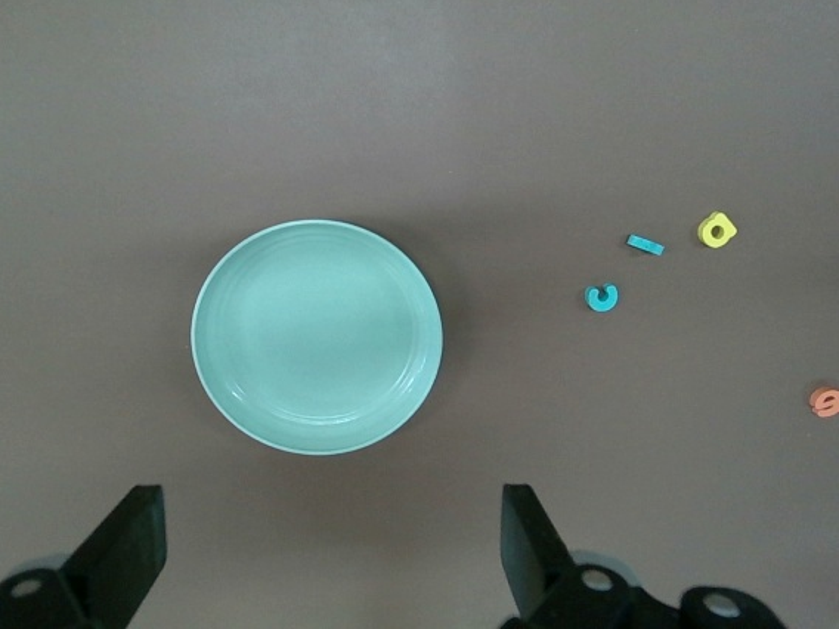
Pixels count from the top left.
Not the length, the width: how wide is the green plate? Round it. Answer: approx. 0.20 m
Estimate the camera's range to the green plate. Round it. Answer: approx. 0.47 m
